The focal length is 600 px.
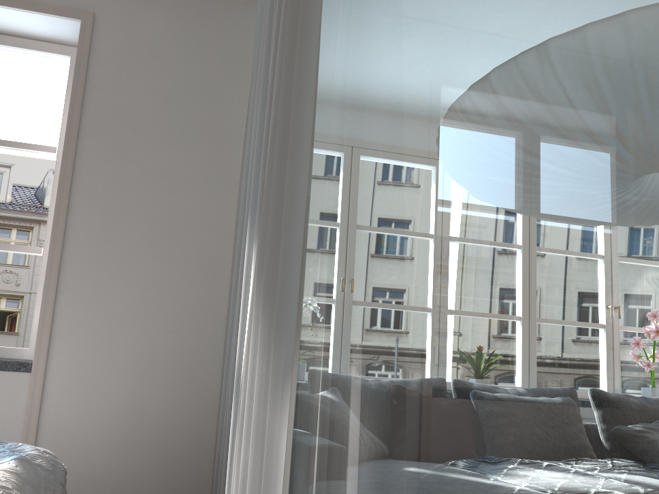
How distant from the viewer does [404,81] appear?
35.5 inches

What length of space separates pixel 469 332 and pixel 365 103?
2.08 ft

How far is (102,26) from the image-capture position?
308 cm

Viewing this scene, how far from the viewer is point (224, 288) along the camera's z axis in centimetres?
292

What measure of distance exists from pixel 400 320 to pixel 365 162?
0.37 meters

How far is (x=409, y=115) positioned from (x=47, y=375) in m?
2.38

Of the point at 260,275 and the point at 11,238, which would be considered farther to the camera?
the point at 11,238

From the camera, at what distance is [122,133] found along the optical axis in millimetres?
2981

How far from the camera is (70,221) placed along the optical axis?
9.28ft

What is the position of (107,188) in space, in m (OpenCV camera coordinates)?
(-1.06, -0.28, 2.90)

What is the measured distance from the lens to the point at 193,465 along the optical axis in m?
2.71

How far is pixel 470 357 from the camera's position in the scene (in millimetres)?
584

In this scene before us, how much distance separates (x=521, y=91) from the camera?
55cm

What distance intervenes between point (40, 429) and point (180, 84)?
1.78 meters

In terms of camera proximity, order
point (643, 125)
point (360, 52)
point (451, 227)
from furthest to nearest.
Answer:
point (360, 52), point (451, 227), point (643, 125)

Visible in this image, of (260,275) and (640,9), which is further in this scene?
(260,275)

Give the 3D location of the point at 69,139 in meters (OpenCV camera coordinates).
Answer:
(-1.24, -0.51, 2.90)

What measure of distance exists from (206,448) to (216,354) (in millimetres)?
436

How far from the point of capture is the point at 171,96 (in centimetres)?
308

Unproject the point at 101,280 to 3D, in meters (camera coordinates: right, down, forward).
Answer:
(-1.06, 0.16, 2.80)

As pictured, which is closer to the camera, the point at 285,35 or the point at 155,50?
the point at 285,35

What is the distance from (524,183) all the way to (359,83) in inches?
28.3

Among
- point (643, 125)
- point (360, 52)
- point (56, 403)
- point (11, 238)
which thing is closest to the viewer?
point (643, 125)
